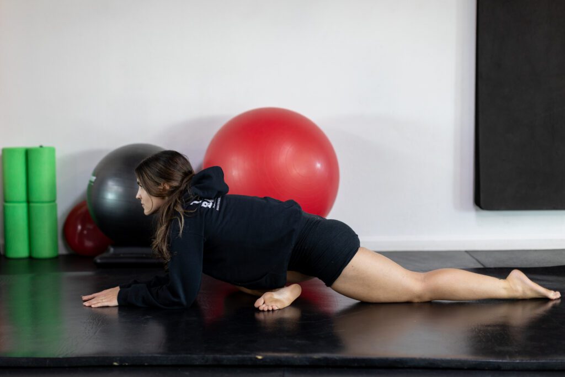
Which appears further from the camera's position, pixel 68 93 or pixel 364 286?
pixel 68 93

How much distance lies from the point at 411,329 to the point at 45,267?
253 centimetres

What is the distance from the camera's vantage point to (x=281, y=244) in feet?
8.35

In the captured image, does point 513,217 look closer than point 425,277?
No

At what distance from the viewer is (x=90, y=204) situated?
3809 millimetres

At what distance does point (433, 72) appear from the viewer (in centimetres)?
430

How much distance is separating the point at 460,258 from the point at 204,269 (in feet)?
6.75

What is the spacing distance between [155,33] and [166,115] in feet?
1.91

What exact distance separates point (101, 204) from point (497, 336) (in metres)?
2.43

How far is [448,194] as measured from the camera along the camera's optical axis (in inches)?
171

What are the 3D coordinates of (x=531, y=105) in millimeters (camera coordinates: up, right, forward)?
(573, 1724, 4188)

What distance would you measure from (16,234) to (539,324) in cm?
337

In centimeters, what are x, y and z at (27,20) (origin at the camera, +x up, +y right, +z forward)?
(119, -181, 428)

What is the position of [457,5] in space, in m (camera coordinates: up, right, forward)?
(1.28, 1.23, 4.25)

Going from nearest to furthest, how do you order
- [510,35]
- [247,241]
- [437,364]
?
1. [437,364]
2. [247,241]
3. [510,35]

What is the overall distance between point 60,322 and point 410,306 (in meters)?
1.50

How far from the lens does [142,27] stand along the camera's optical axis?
4.29 metres

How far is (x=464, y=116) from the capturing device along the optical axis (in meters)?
4.31

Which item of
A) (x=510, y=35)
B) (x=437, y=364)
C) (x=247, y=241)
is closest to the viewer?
(x=437, y=364)

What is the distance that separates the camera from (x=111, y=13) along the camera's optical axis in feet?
14.0

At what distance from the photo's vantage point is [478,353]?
210 centimetres

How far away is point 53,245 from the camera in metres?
4.21
